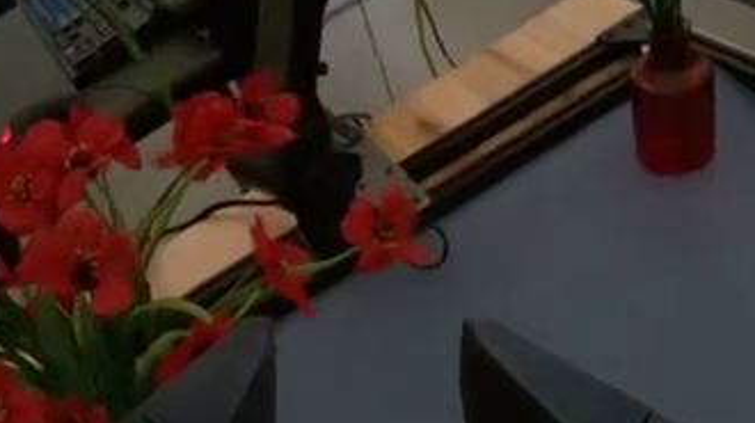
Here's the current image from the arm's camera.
Counting only the direction the gripper points, the red flowers at (58, 241) is ahead of the jaw tips by 14.2 centimetres.
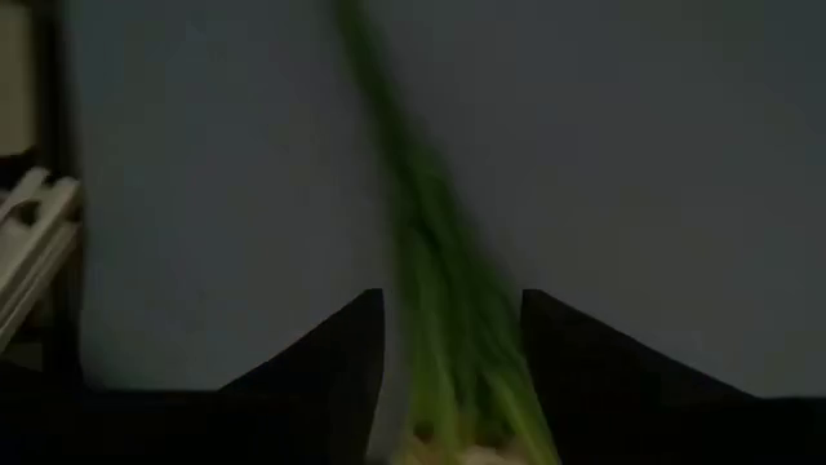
Counting only the direction the gripper points, the green stem at (439, 324) is ahead of the jaw tips by 3.8 centimetres.
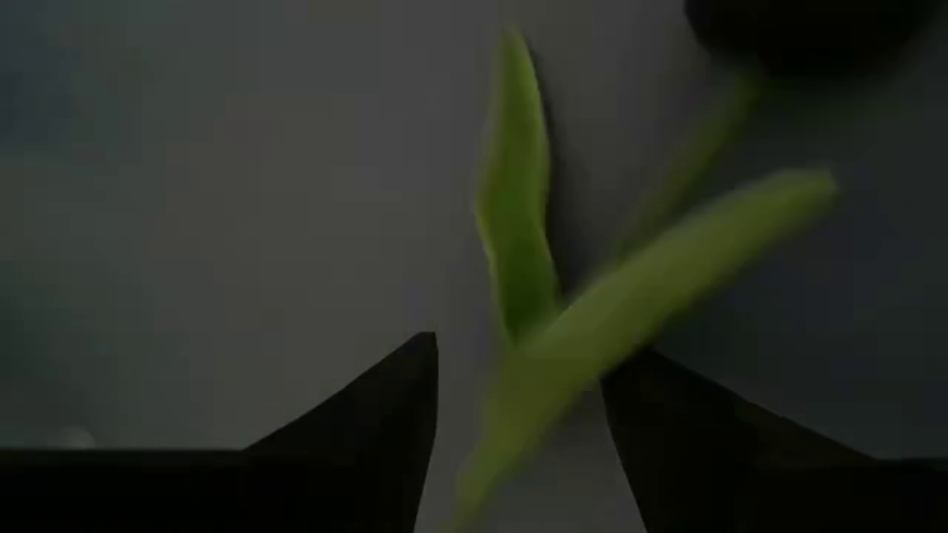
Counting only the direction the gripper points, the green leaf at (517, 194) is ahead of the jaw tips by 2.2 centimetres.
